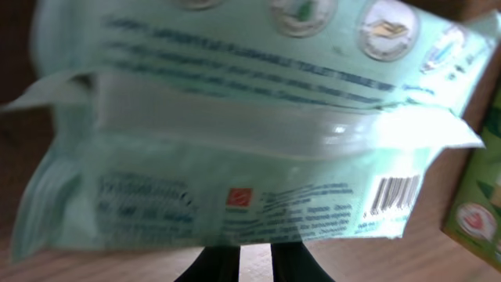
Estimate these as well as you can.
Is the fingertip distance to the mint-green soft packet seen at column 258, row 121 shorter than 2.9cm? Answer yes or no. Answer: no
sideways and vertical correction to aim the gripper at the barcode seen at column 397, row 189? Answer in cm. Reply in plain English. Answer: About 5.4cm right and 1.6cm up.
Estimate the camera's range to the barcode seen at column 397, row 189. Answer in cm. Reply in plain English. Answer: 9.2cm or so.
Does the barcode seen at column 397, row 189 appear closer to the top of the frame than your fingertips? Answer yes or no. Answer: Yes.
